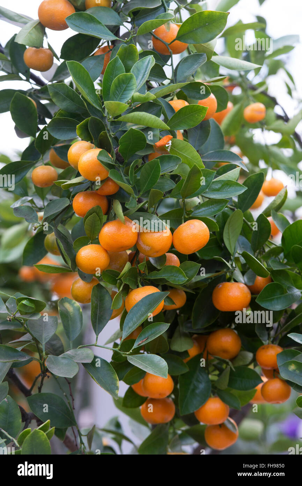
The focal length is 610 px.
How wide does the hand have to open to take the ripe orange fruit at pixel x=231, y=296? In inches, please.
1.6
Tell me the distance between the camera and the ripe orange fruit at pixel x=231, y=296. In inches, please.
24.6
